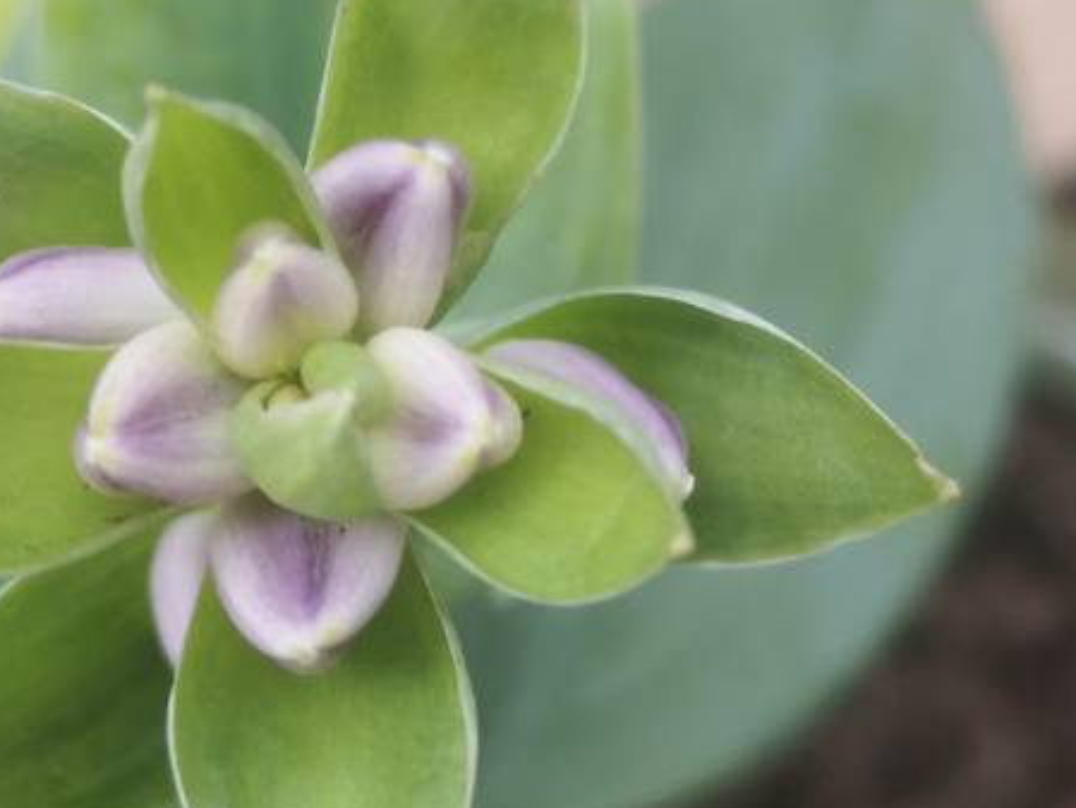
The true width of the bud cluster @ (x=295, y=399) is 39 mm.
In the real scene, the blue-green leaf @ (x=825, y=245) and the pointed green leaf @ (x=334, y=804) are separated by 177 mm, point to point.
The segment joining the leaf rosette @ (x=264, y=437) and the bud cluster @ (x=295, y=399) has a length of 9 mm.
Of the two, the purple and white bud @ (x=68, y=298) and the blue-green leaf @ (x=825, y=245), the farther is the blue-green leaf.
